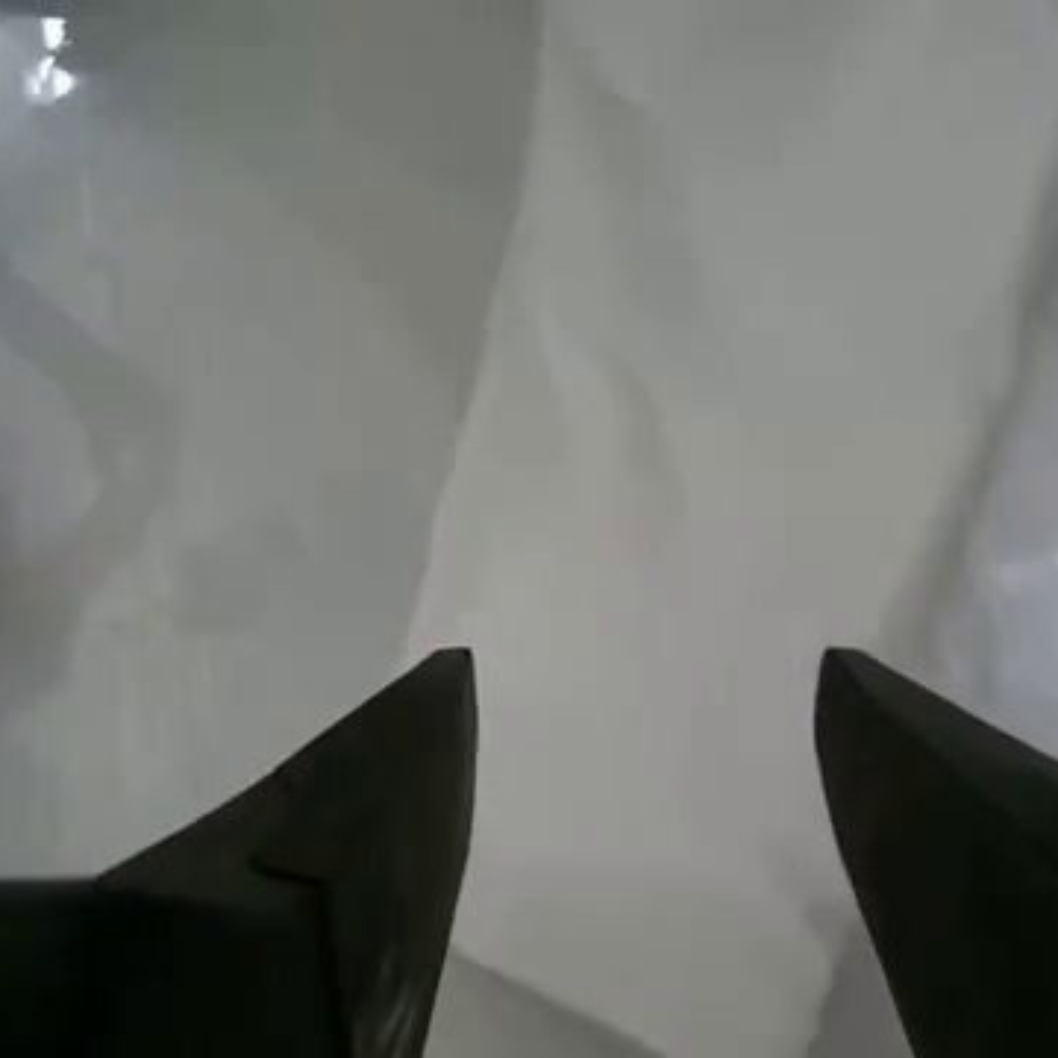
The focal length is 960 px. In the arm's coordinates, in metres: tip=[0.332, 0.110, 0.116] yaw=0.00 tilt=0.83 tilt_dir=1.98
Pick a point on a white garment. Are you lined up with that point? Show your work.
White garment: at (794, 148)
Going straight down, the gripper lands at: (816, 805)
Error right in the picture ~ 0.013 m, after correcting for the viewing angle (in raw pixels, the point is left of the landing spot)
Error up in the picture ~ 0.170 m
Picture right, in the arm's axes = (cos(yaw), sin(yaw)) = (cos(0.00), sin(0.00)) = (1.000, 0.000)
Picture up, in the arm's axes = (-sin(yaw), cos(yaw)) = (0.000, 1.000)
Move = error right * picture right + error up * picture up = 0.013 * (1.000, 0.000) + 0.170 * (0.000, 1.000) = (0.013, 0.170) m
Target = tip + move = (0.332, 0.110) + (0.013, 0.170) = (0.345, 0.280) m
Length of the move = sqrt(0.013**2 + 0.170**2) = 0.170 m
Lined up (within 0.02 m)? 0.170 >= 0.02, so no
